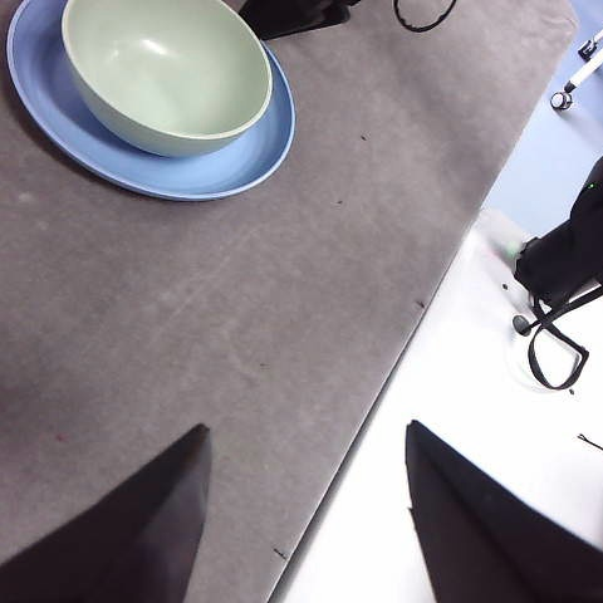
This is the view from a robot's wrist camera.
Where's the bowl at [172, 74] relative to you, gripper frame, all three ways? Tell me briefly.
Answer:
You'd move 10.6 centimetres left, 8.1 centimetres up and 36.7 centimetres forward.
wrist camera vertical offset from the gripper's centerline to the blue plate at [231, 170]
Tell me briefly.
Answer:
Offset is 1.5 centimetres up.
Side of the white platform at [464, 382] with respect to the end effector: left or right? Tell me briefly.
Answer:
Hmm, right.
How much more forward travel do the fingers need to be level with the white platform at [464, 382]? Tell me briefly.
Answer:
Around 29.2 centimetres to go.
Does reaching the blue plate at [231, 170] mean moving the hand left or right? Tell me briefly.
Answer:
I'd say left.
